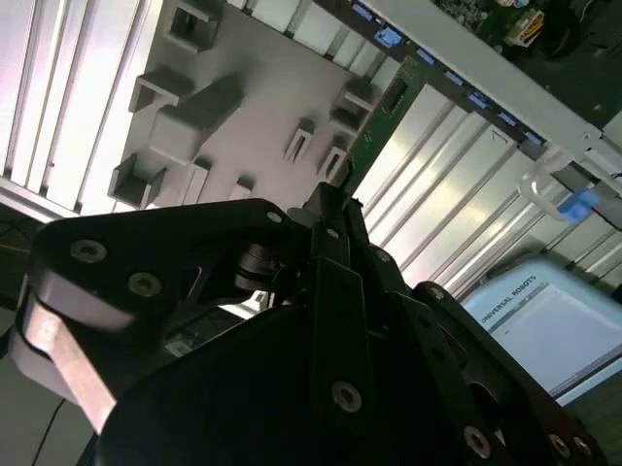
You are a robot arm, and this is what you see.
depth to the point at (161, 254):
83 mm.
the point at (539, 221) depth (from camera):
413 mm.
closest to lens, the point at (28, 185) or the point at (125, 255):
The point at (125, 255).
